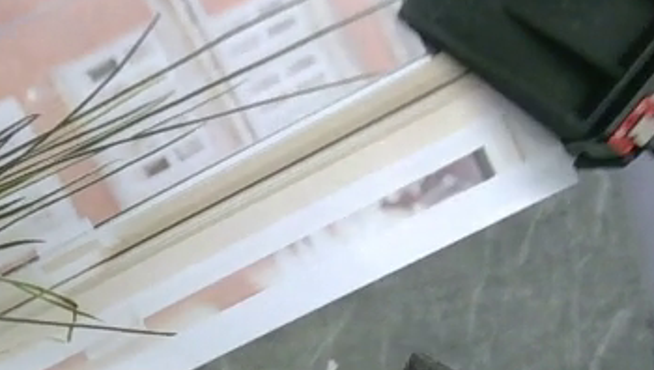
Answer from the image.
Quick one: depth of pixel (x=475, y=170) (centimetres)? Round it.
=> 31 cm
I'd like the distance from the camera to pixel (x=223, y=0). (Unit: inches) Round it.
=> 11 in
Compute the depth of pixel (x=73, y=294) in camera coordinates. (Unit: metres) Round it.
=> 0.27 m
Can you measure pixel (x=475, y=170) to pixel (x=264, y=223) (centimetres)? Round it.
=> 8 cm
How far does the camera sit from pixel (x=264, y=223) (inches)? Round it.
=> 11 in
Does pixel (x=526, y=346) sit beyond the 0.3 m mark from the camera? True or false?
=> true
